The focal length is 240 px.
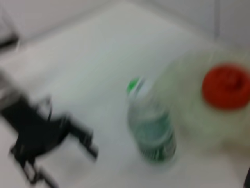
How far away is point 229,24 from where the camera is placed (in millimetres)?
514

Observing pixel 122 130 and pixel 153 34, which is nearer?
pixel 122 130

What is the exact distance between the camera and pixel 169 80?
46.8 centimetres

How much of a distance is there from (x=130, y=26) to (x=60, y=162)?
1.418ft

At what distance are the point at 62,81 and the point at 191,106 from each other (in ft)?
1.049

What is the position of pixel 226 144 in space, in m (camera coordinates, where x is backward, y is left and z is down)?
(-0.381, -0.158, 0.079)

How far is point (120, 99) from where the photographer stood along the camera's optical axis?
0.501 m

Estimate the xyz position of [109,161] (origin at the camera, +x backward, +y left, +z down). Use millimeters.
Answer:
(-409, 32, 115)

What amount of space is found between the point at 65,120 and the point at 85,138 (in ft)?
0.128

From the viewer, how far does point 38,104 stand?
1.781ft

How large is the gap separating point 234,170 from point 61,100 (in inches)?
14.67

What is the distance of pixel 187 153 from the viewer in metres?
0.386

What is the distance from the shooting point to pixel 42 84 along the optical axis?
0.595 m

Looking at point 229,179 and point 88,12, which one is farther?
point 88,12

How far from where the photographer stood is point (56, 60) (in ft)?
2.150

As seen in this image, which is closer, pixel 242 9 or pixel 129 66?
pixel 242 9

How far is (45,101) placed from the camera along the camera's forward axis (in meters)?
0.548
